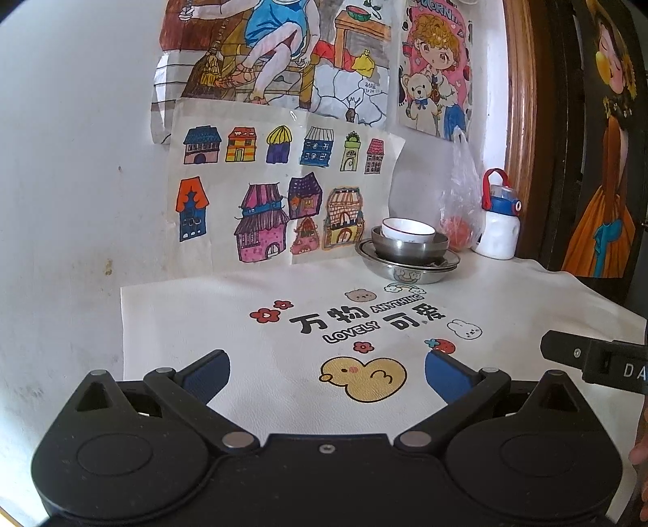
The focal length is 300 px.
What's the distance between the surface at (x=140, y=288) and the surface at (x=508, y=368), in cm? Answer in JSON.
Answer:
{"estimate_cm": 42.5}
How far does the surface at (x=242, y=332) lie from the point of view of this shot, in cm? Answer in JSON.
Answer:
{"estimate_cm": 28.2}
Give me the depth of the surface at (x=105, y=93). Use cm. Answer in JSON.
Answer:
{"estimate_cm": 23.2}
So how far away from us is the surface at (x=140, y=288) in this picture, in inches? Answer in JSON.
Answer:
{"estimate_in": 13.0}
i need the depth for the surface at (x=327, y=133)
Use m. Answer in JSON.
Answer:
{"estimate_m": 0.422}
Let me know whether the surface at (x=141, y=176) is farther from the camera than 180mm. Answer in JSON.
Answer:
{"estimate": true}
